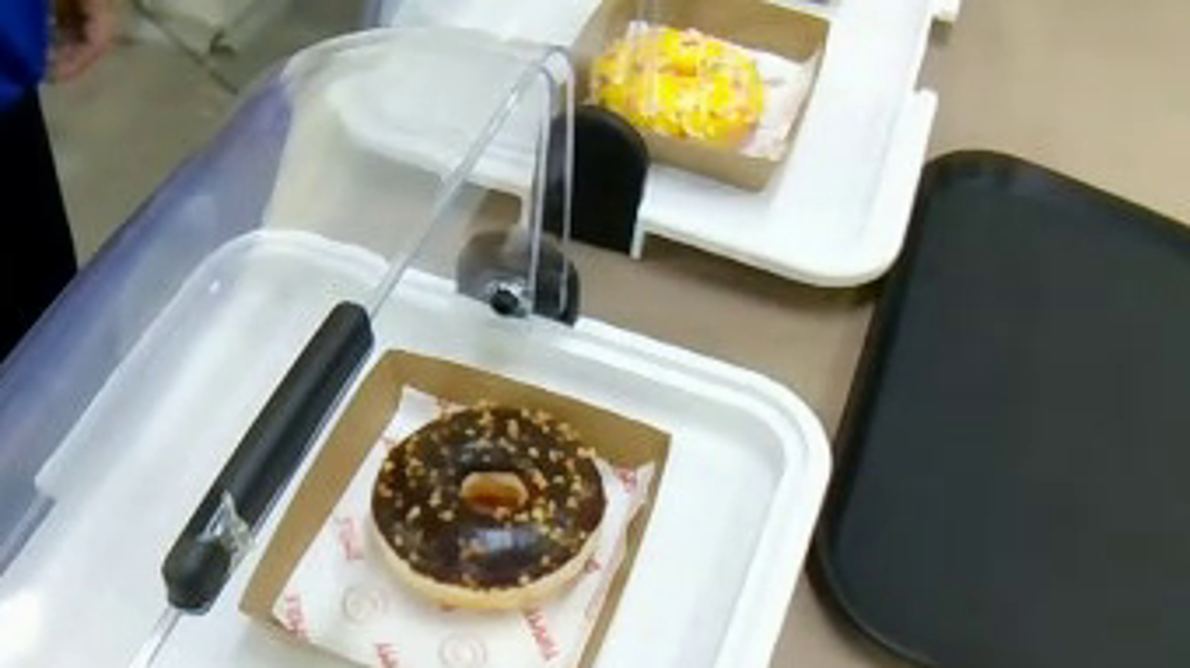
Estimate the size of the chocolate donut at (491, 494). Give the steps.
Physical size: about 9.2 cm
Edge pixels: (372, 507), (603, 507)
Size in the image = 603 - 372 = 231 px
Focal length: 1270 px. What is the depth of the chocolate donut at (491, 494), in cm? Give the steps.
Distance from the camera = focal length * physical size / size in the image = 1270 * 9.2 / 231 = 50.6 cm
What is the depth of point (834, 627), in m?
0.502
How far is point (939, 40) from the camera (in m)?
0.745
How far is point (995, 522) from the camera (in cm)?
53.1
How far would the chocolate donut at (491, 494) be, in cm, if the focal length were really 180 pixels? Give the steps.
Distance from the camera = focal length * physical size / size in the image = 180 * 9.2 / 231 = 7.2 cm
